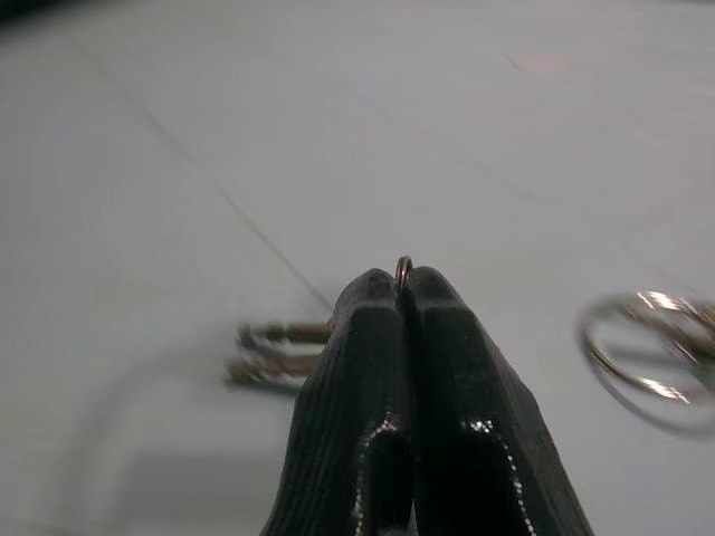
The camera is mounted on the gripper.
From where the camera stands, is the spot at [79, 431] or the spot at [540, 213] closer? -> The spot at [79, 431]
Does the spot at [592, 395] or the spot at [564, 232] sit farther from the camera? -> The spot at [564, 232]
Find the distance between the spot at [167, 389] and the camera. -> Approx. 4.8 in
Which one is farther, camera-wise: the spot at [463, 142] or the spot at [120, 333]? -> The spot at [463, 142]
